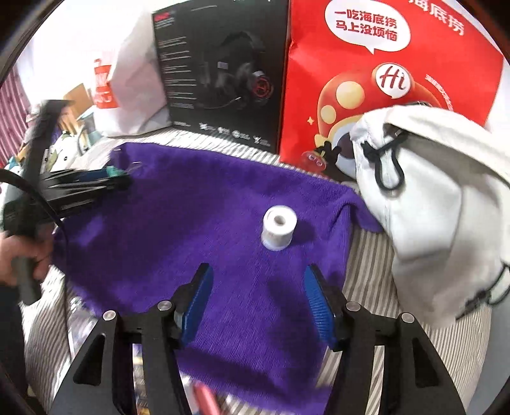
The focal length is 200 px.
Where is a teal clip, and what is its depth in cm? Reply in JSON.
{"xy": [113, 172], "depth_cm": 20.3}
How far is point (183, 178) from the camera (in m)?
0.235
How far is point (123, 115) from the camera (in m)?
0.254
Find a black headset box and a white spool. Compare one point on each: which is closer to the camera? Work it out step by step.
Black headset box: pixel (222, 73), depth: about 19.8 cm
White spool: pixel (279, 231), depth: about 16.5 cm
Compare the depths: 16.5 < 19.8
Closer: white spool
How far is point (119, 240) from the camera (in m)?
0.188
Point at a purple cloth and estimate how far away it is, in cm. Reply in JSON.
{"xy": [191, 223], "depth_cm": 20.3}
